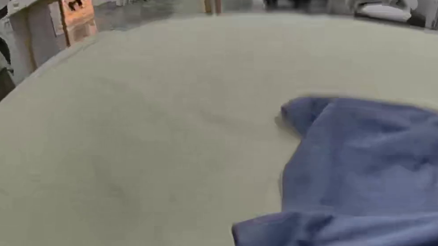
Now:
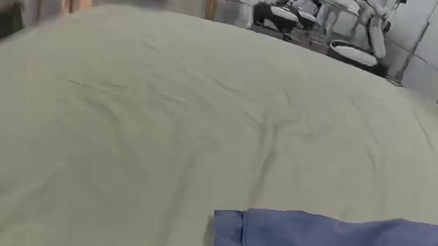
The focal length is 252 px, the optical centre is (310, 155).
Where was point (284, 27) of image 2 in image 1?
[300, 2]
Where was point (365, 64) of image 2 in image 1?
[400, 19]
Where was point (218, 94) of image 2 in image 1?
[215, 141]
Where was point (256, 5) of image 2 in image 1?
out of view
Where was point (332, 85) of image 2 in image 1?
[389, 60]
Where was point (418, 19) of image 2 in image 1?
out of view
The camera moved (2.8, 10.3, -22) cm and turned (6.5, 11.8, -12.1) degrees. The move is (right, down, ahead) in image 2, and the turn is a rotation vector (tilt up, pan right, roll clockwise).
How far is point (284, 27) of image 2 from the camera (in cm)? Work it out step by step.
Same point in image 1: (300, 2)
Lens distortion: too large to triangulate
Depth by eye: about 346.3 cm
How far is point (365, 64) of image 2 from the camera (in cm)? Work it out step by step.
Same point in image 1: (400, 19)
Lens distortion: too large to triangulate
Depth by eye: about 255.8 cm
